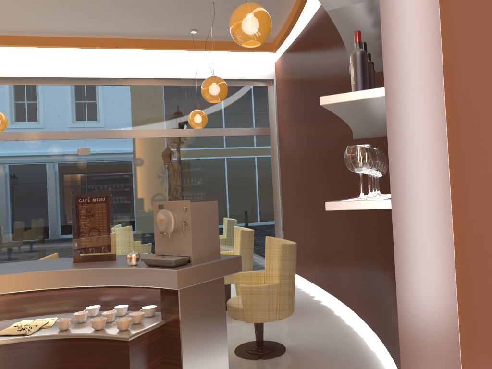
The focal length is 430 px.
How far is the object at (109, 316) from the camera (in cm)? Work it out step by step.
Endpoints: (101, 315), (115, 315)
True size: about 7.4 cm
Apparent size = 115 - 101 = 14 px
Distance = focal length * true size / apparent size = 430 * 7.4 / 14 = 227.3 cm
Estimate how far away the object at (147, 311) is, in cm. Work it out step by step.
Endpoints: (139, 310), (155, 310)
True size: about 8.9 cm
Apparent size = 155 - 139 = 16 px
Distance = focal length * true size / apparent size = 430 * 8.9 / 16 = 239.2 cm
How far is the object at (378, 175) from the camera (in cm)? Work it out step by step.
Endpoints: (381, 150), (373, 197)
True size: about 22.8 cm
Apparent size = sqrt((381 - 373)^2 + (197 - 150)^2) = 48 px
Distance = focal length * true size / apparent size = 430 * 22.8 / 48 = 204.2 cm
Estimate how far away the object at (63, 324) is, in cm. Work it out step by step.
Endpoints: (56, 322), (70, 322)
True size: about 7.1 cm
Apparent size = 70 - 56 = 14 px
Distance = focal length * true size / apparent size = 430 * 7.1 / 14 = 218.1 cm
